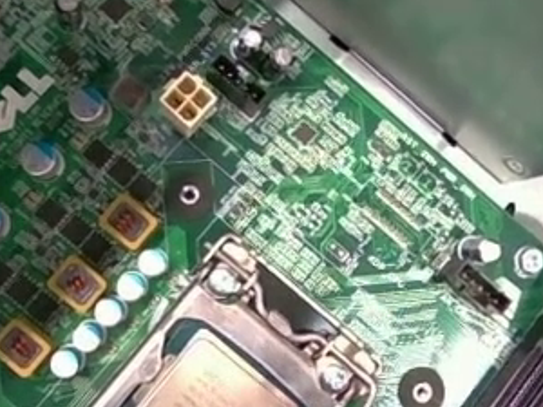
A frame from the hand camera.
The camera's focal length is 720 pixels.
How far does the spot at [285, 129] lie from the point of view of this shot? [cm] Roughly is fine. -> 18 centimeters
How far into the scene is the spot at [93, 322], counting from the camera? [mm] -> 166 millimeters
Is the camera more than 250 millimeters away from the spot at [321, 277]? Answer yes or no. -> no
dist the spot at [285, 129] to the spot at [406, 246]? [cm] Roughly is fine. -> 4 centimeters
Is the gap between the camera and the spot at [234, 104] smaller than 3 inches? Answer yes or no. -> no
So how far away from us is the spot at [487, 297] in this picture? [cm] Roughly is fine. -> 18 centimeters
